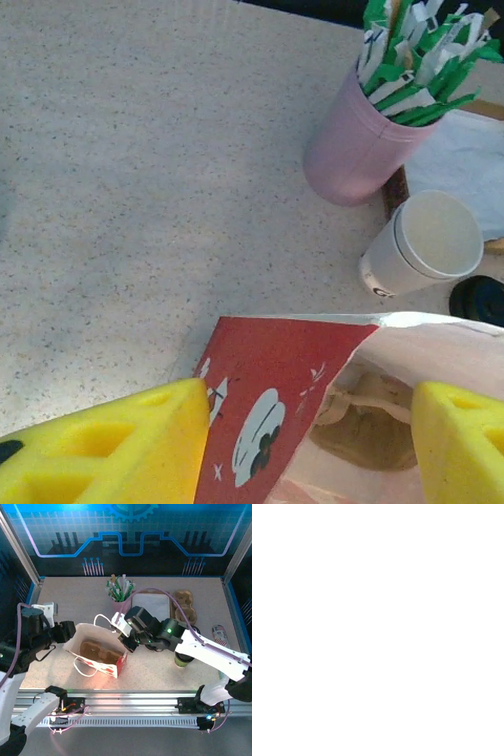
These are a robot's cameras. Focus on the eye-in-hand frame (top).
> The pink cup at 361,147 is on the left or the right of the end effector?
Right
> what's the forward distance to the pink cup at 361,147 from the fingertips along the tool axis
Approximately 34.4 cm
